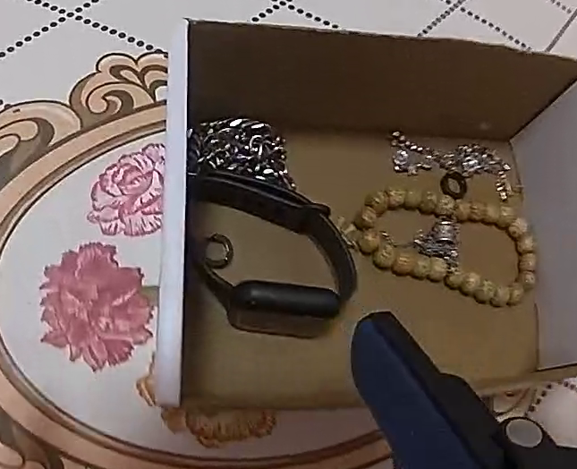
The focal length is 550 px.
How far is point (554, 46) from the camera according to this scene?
0.300 meters

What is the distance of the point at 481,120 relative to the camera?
0.243 metres

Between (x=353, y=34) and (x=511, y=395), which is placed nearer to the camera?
(x=353, y=34)

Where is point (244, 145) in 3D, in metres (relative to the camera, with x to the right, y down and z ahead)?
(-0.018, -0.036, 0.223)

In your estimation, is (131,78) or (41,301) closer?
(41,301)

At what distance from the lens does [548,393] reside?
0.238m

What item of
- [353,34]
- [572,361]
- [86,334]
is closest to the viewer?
[353,34]

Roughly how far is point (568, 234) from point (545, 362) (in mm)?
58

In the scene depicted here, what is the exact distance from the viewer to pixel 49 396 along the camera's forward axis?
18.7cm

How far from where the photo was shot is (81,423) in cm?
18.8

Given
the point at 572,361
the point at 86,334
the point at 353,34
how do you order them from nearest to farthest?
the point at 353,34
the point at 86,334
the point at 572,361

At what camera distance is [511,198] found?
256 millimetres

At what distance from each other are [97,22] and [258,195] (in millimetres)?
116

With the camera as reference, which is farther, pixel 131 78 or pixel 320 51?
pixel 131 78

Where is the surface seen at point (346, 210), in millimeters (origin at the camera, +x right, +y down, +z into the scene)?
(25, -9, 234)

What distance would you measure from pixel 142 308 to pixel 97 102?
0.092m

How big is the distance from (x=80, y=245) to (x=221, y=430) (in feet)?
0.301

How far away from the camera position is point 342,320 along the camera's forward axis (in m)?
0.221

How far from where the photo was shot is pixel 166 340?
136mm

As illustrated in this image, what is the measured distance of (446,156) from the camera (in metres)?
0.252

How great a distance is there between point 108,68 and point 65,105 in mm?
27

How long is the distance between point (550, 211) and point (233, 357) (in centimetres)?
15.6

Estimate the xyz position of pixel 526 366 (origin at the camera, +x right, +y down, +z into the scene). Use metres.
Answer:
(0.115, 0.063, 0.237)
